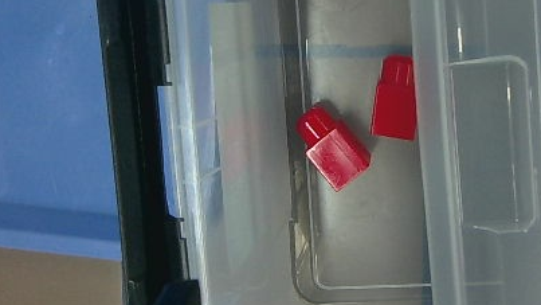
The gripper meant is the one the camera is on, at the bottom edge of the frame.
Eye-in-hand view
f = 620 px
How deep is the red block at pixel [337, 152] relative to the fingertips, in the gripper's pointing direction, in inches? No need to be exact. Digits only.
=> 11
For alignment with the red block at pixel [337, 152], would you move the gripper left or right?
=> left
